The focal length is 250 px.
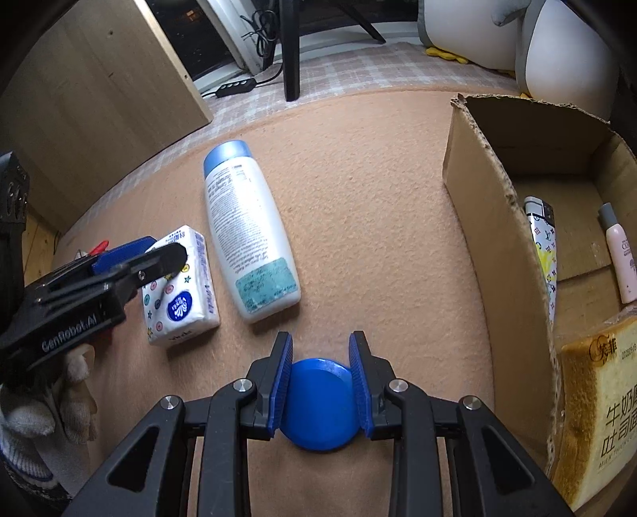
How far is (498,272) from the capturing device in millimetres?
84

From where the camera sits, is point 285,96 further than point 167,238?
Yes

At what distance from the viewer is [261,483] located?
0.364 ft

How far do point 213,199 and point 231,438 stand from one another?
0.143 m

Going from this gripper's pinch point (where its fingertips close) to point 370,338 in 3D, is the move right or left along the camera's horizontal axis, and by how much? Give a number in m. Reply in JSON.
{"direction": "right", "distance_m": 0.025}

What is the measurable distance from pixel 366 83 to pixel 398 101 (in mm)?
52

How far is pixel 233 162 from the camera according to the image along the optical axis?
15.5 cm

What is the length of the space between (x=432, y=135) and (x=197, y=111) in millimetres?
261

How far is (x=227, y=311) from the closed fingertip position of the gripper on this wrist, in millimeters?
66

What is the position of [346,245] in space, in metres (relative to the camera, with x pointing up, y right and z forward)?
(0.018, 0.016, 0.142)

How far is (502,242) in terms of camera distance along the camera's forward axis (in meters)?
0.075

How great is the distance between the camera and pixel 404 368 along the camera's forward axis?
0.375 feet

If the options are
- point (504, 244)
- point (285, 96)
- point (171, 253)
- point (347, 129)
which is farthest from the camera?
point (285, 96)

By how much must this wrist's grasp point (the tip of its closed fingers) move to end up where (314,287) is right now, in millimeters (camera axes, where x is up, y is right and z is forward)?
(29, -4, 11)

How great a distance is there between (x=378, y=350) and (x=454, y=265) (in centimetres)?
6.2

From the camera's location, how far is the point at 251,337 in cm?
14.2

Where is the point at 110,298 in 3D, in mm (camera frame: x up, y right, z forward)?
(-10, -92, 79)

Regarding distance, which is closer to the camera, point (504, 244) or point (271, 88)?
point (504, 244)

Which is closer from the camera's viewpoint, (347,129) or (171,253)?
(171,253)

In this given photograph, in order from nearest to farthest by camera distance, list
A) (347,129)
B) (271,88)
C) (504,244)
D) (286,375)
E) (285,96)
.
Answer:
(504,244) < (286,375) < (347,129) < (285,96) < (271,88)

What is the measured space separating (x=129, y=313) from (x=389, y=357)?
0.746 feet

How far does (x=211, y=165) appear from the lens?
16.1 cm

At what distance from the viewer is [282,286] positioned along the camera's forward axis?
12.6 centimetres

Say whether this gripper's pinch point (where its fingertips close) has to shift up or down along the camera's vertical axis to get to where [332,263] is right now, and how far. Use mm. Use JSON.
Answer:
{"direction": "up", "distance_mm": 43}

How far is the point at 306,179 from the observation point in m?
0.165

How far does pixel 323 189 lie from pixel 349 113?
0.086 m

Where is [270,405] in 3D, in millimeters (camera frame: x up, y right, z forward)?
(-43, -16, 71)
